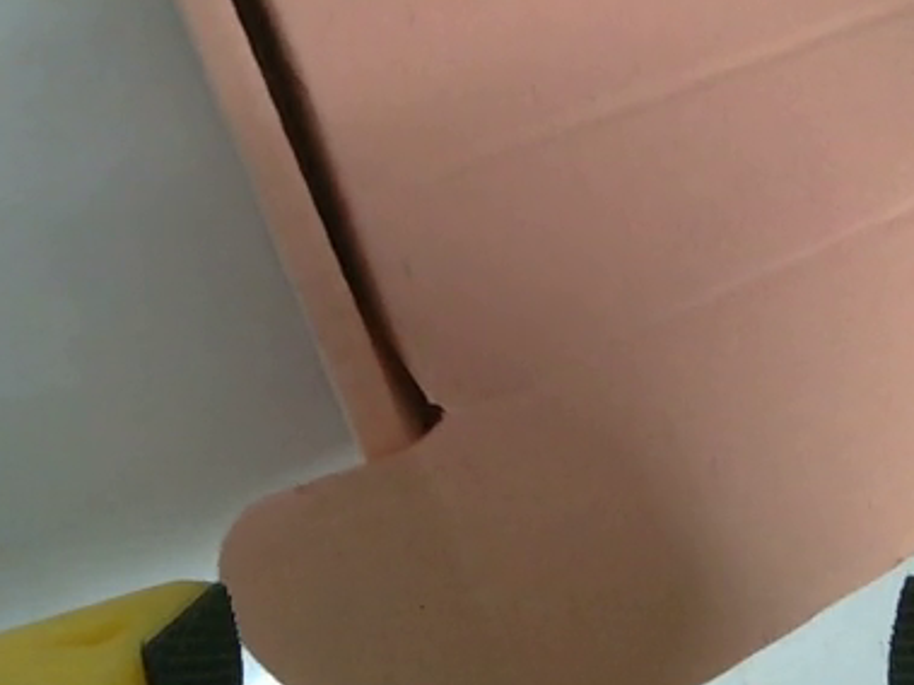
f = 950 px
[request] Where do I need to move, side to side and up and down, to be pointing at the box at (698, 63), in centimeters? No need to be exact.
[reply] right by 2; up by 5
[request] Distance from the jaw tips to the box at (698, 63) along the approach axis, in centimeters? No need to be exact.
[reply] 5
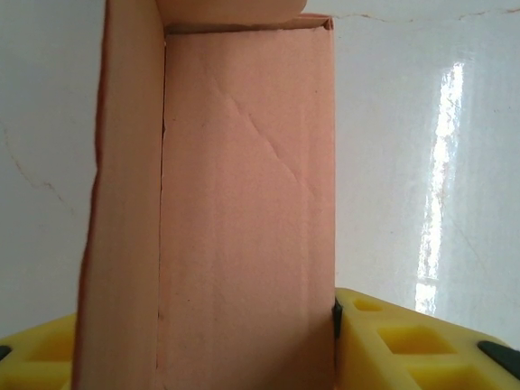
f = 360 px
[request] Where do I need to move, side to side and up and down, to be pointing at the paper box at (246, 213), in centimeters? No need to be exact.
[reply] right by 0; up by 3
